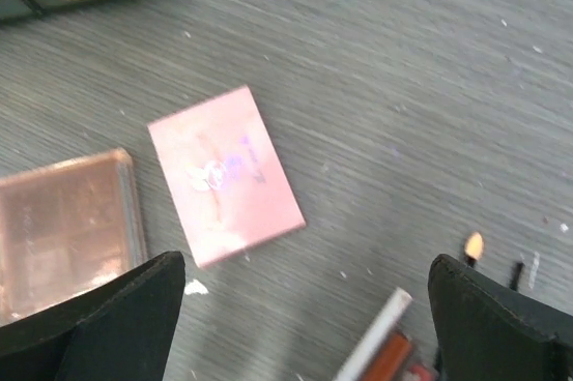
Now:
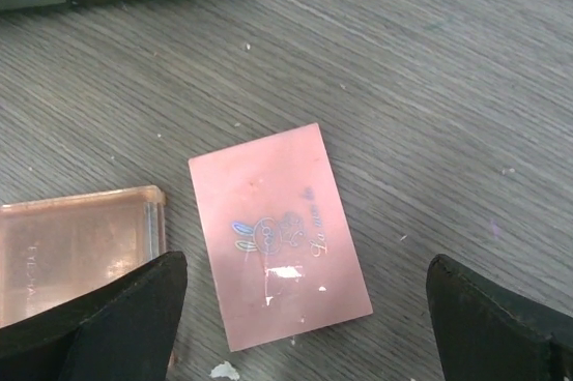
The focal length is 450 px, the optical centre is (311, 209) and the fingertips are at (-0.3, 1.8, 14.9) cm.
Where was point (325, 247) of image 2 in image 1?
[262, 179]
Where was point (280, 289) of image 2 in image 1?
[230, 214]
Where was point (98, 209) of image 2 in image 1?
[78, 172]
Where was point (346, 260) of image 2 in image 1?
[280, 187]
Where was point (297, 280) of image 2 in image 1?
[244, 205]
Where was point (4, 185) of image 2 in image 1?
out of view
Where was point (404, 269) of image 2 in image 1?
[328, 191]
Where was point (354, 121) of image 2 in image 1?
[279, 84]
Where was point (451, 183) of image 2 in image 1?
[358, 122]
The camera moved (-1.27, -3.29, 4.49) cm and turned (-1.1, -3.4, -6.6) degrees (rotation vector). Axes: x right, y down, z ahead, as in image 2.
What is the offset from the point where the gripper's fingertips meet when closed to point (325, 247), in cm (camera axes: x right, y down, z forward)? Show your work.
In image 1: (262, 179)
Lens distortion: small
Corrected for the turn = (262, 179) rotated by (1.1, 3.4, 6.6) degrees = (293, 167)
Disparity in y = 167 − 247 = -80 px
Pixels from centre = 167 − 209 = -42 px
Depth = (focal length × move down − pixels from centre × move ahead) ÷ disparity = (450 × (-3.29) − (-42) × 4.49) ÷ (-80) = (-1480.5 − (-188.58)) ÷ (-80) = -1291.92 ÷ (-80) = 16.1 cm
Right of the camera = (x − centre x) × depth ÷ focal length = (325 − 311) × 16.1 ÷ 450 = 0.5 cm
Down from the camera = (y − centre y) × depth ÷ focal length = (247 − 209) × 16.1 ÷ 450 = 1.4 cm
Offset = (right, down, depth) − fingertips = (0.5, 1.4, 16.1) − (-0.3, 1.8, 14.9) = (0.8, -0.4, 1.2) cm
Is that point where the fingertips would close? maybe
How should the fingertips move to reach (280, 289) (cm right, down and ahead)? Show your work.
In image 1: (230, 214)
Lens distortion: small
Corrected for the turn = (230, 214) rotated by (1.1, 3.4, 6.6) degrees = (258, 198)
Disparity in y = 198 − 289 = -91 px
Pixels from centre = 198 − 209 = -11 px
Depth = (focal length × move down − pixels from centre × move ahead) ÷ disparity = (450 × (-3.29) − (-11) × 4.49) ÷ (-91) = (-1480.5 − (-49.39)) ÷ (-91) = -1431.11 ÷ (-91) = 15.7 cm
Right of the camera = (x − centre x) × depth ÷ focal length = (280 − 311) × 15.7 ÷ 450 = -1.1 cm
Down from the camera = (y − centre y) × depth ÷ focal length = (289 − 209) × 15.7 ÷ 450 = 2.8 cm
Offset = (right, down, depth) − fingertips = (-1.1, 2.8, 15.7) − (-0.3, 1.8, 14.9) = (-0.8, 1.0, 0.8) cm
Is that point where the fingertips would close? maybe
